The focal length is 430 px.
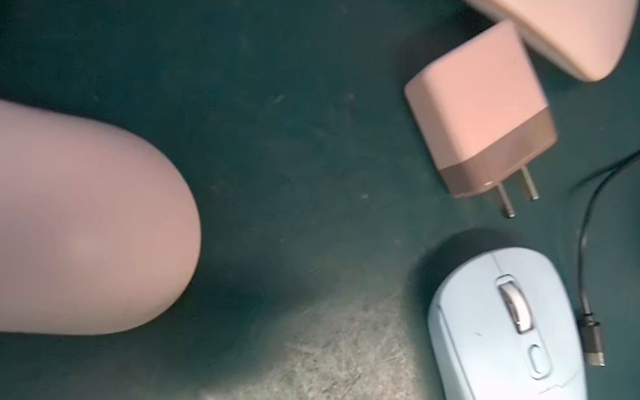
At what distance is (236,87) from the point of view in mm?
161

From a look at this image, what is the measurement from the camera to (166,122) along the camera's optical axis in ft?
0.514

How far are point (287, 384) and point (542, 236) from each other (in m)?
0.127

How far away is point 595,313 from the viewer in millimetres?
189

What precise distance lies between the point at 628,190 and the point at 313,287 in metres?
0.161

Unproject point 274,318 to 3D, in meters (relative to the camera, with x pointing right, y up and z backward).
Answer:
(-0.016, -0.042, -0.160)

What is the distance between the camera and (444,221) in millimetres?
175

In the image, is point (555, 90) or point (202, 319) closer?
point (202, 319)

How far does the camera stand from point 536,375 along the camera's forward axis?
0.467ft

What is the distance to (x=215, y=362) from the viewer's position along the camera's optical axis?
15.6 centimetres

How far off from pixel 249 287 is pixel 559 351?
12.0 cm

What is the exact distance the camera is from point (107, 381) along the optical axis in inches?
5.88

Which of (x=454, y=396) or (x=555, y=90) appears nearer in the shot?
(x=454, y=396)

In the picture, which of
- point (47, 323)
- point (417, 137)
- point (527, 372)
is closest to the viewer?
point (47, 323)

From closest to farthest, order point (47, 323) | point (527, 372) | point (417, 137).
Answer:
point (47, 323) → point (527, 372) → point (417, 137)

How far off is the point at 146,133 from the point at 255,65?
4.1cm

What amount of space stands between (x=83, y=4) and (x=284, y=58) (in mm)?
58

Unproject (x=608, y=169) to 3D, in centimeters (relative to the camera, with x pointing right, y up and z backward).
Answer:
(13.8, 1.4, -19.2)

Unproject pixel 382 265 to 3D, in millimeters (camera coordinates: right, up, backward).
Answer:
(25, -25, -169)

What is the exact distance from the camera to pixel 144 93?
0.156m

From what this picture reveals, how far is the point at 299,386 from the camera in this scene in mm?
161

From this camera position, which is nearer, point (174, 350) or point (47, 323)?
point (47, 323)

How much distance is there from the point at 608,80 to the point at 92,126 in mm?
206
